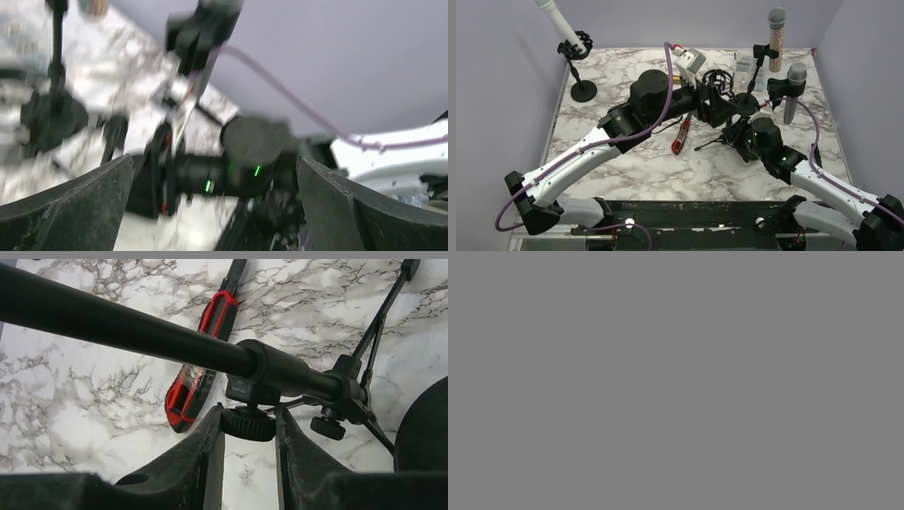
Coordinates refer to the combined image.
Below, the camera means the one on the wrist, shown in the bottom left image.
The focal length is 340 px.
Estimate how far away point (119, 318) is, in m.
0.08
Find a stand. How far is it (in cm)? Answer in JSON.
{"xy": [281, 374], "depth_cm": 12.7}
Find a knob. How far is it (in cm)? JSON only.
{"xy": [248, 424], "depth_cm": 12.6}
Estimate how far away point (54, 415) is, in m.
0.48
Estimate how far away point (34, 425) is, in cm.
50.1
